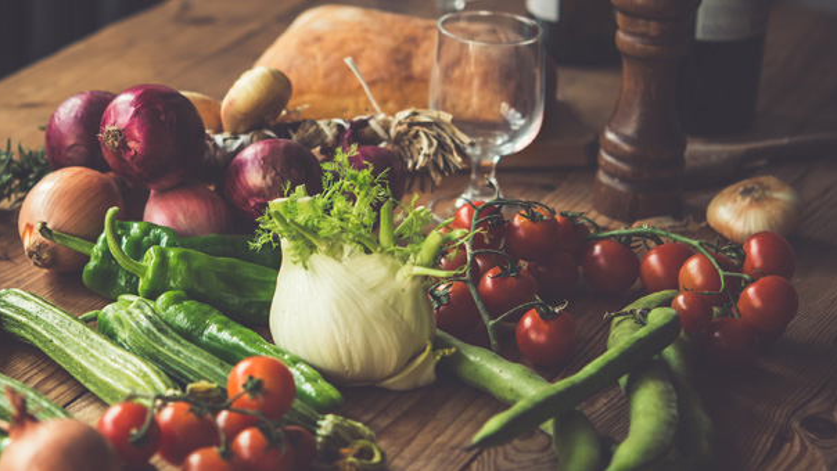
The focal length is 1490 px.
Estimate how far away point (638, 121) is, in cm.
100.8
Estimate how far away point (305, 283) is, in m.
0.813
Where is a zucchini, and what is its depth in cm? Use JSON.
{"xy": [175, 349], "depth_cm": 83.8}
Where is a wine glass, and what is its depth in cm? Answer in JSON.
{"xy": [487, 92], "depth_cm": 98.4}
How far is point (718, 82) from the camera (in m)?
1.149
